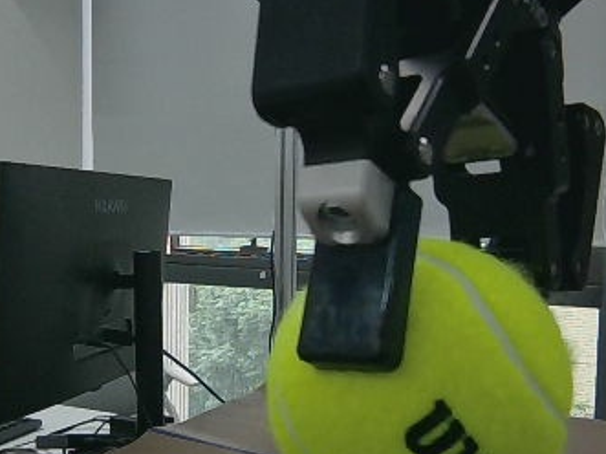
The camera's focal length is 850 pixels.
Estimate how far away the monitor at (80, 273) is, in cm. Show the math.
Real size ≈ 30.8 cm
Endpoints: (73, 396), (87, 171)
Apparent size = sqrt((87 - 73)^2 + (396 - 171)^2) = 225 px
Distance from the camera = focal length * real size / apparent size = 850 * 30.8 / 225 = 116.4 cm
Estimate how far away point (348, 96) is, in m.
0.175
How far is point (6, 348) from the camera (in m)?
1.004
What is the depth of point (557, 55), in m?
0.251
